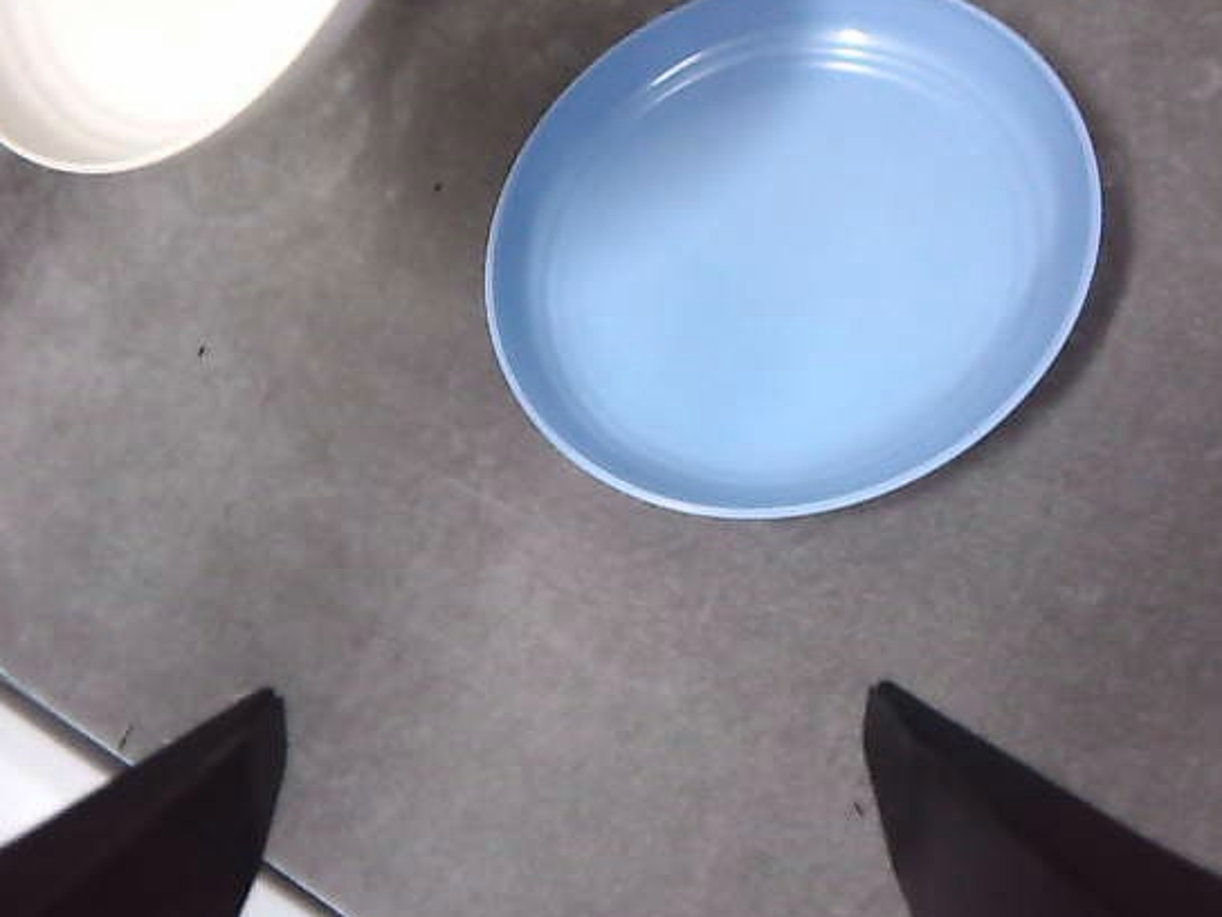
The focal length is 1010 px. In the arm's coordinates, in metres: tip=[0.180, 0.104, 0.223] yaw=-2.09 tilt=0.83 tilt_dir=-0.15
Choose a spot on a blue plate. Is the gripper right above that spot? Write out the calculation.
Blue plate: at (796, 246)
Spot straight below the gripper: (820, 826)
Offset right in the picture ~ 0.009 m (as if seen from straight overhead; perspective puts the point's pixel left of the landing spot)
Offset up in the picture ~ 0.190 m
Picture right, in the arm's axes = (cos(yaw), sin(yaw)) = (cos(-2.09), sin(-2.09)) = (-0.496, -0.868)
Picture up, in the arm's axes = (-sin(yaw), cos(yaw)) = (0.868, -0.496)
Move = offset right * picture right + offset up * picture up = 0.009 * (-0.496, -0.868) + 0.190 * (0.868, -0.496) = (0.160, -0.102) m
Target = tip + move = (0.180, 0.104) + (0.160, -0.102) = (0.340, 0.002) m
Distance to move = sqrt(0.160**2 + (-0.102)**2) = 0.190 m
Lined up (within 0.02 m)? 0.190 >= 0.02, so no
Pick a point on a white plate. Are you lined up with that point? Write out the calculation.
White plate: at (131, 43)
Spot straight below the gripper: (820, 826)
Offset right in the picture ~ -0.187 m
Offset up in the picture ~ 0.239 m
Picture right, in the arm's axes = (cos(yaw), sin(yaw)) = (cos(-2.09), sin(-2.09)) = (-0.496, -0.868)
Picture up, in the arm's axes = (-sin(yaw), cos(yaw)) = (0.868, -0.496)
Move = offset right * picture right + offset up * picture up = -0.187 * (-0.496, -0.868) + 0.239 * (0.868, -0.496) = (0.300, 0.044) m
Target = tip + move = (0.180, 0.104) + (0.300, 0.044) = (0.480, 0.148) m
Distance to move = sqrt(0.300**2 + 0.044**2) = 0.303 m
Lined up (within 0.02 m)? 0.303 >= 0.02, so no
